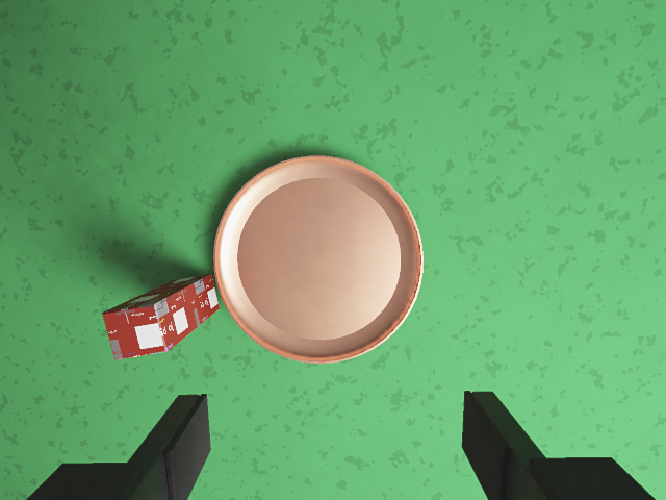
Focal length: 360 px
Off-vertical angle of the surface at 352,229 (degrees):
90
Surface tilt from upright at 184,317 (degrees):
0
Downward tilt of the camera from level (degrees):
82
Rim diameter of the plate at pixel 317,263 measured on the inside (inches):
5.6
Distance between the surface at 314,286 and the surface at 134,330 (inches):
4.6
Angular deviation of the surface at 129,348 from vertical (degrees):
90
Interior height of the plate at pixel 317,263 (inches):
0.4
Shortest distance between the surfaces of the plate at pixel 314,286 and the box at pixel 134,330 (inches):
0.3
